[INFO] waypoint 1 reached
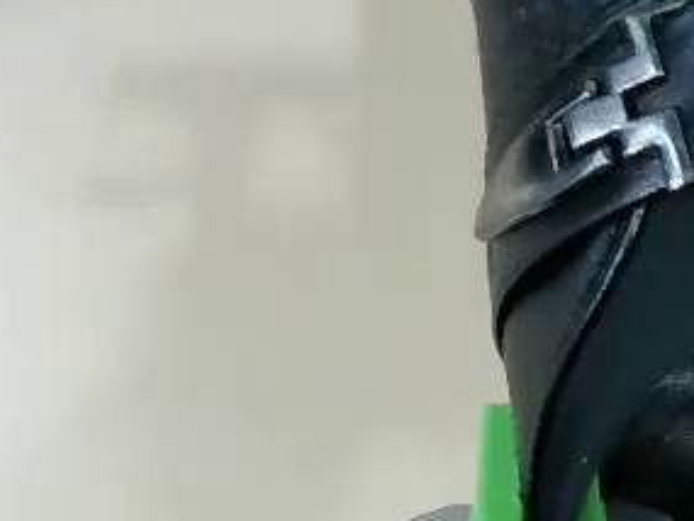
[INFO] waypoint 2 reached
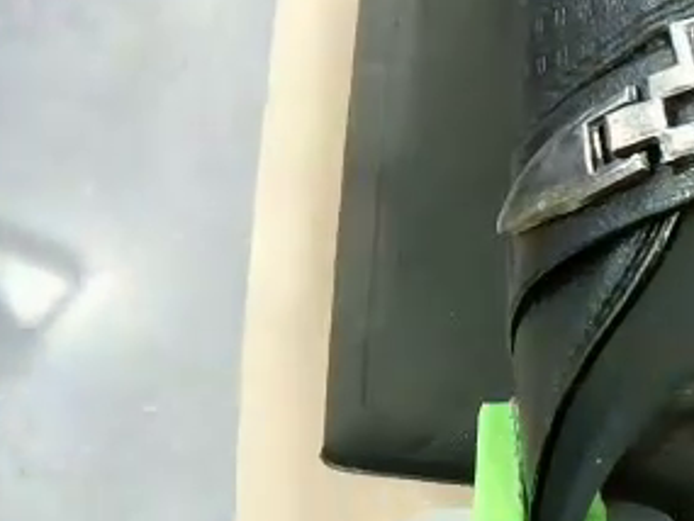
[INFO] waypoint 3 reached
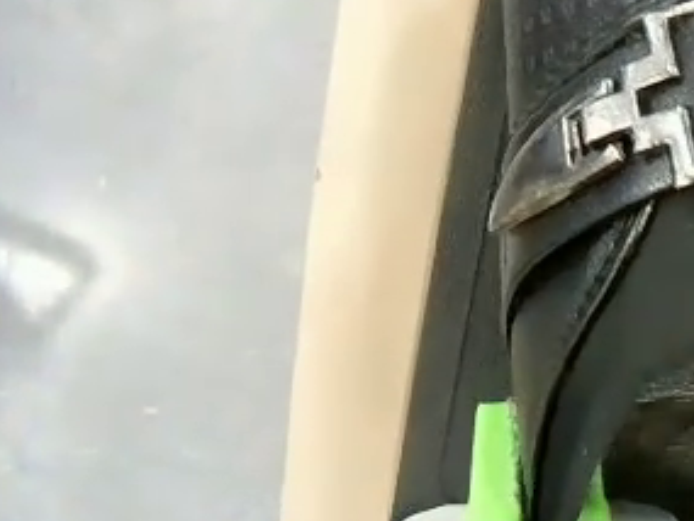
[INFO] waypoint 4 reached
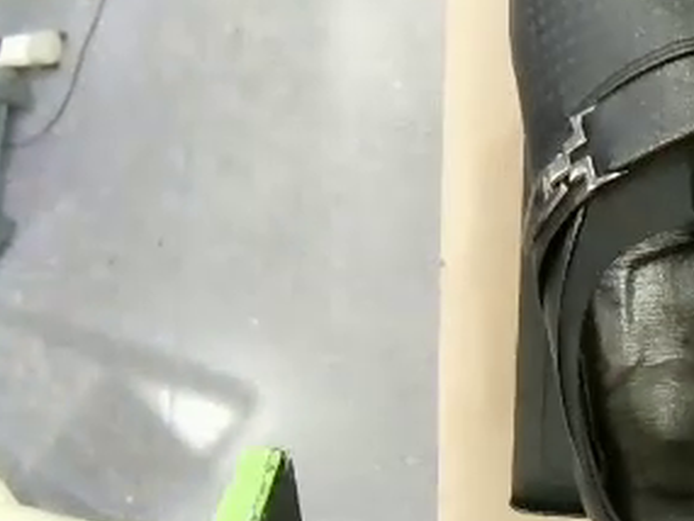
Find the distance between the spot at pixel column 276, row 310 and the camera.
131.4 cm
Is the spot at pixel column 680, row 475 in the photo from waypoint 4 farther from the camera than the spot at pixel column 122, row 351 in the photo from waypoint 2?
No
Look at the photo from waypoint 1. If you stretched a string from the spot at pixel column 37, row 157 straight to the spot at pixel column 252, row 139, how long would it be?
7.8 cm
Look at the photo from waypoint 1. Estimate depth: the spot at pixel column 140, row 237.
30.5 cm
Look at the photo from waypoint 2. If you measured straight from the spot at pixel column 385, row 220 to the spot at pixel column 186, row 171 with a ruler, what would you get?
100.6 cm
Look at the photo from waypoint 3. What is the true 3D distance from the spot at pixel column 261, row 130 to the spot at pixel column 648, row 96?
107.9 cm
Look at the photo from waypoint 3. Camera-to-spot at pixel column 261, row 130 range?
114.6 cm
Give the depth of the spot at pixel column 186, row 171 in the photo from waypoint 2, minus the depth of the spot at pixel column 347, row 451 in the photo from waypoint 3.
92.4 cm
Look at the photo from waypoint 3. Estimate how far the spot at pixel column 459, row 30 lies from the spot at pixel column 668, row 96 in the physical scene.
17.9 cm
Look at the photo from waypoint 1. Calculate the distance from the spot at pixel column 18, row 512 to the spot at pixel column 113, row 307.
9.9 cm
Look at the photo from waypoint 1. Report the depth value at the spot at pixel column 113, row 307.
31.0 cm
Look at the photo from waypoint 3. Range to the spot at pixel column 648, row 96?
8.8 cm
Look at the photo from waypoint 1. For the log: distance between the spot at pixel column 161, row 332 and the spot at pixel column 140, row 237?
3.5 cm
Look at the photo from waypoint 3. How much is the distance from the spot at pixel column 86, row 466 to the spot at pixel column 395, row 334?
104.5 cm
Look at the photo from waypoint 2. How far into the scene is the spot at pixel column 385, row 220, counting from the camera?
22.5 cm
